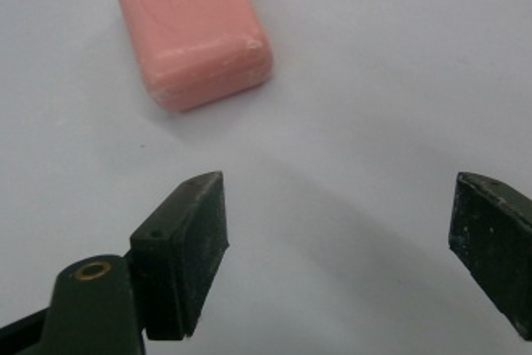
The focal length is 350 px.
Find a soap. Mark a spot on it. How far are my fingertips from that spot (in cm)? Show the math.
Where the fingertips would meet: at (338, 196), depth ≈ 11.2 cm
Soap: at (192, 39), depth ≈ 13.4 cm
Forward = object depth − fingertip depth = 13.4 − 11.2 = 2.2 cm
Right of the fingertips ≈ -5.5 cm
Down from the fingertips ≈ -6.0 cm
Distance = √(forward² + right² + down²) = √(2.2² + (-5.5)² + (-6.0)²) = 8.4 cm
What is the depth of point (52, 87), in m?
0.161
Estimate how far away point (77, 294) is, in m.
0.058
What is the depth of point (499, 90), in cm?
15.4
